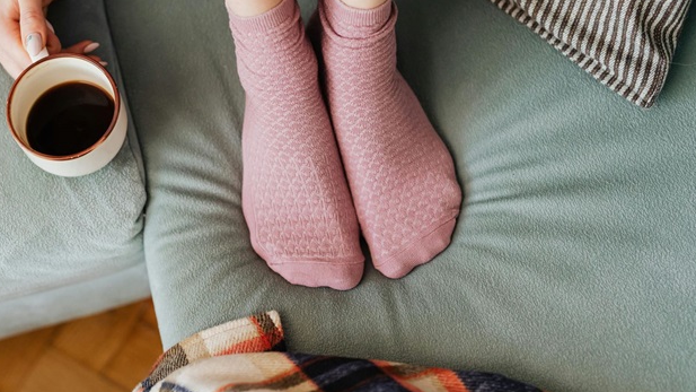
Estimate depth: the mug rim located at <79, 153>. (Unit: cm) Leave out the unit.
70.1
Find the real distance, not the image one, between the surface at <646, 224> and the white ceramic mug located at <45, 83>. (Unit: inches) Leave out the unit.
17.9
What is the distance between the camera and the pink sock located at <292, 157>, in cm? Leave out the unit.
73.1
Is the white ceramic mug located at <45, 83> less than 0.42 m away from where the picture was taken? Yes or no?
no
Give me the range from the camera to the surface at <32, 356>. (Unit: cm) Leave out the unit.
98.0
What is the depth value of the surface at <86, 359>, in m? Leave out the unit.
0.977
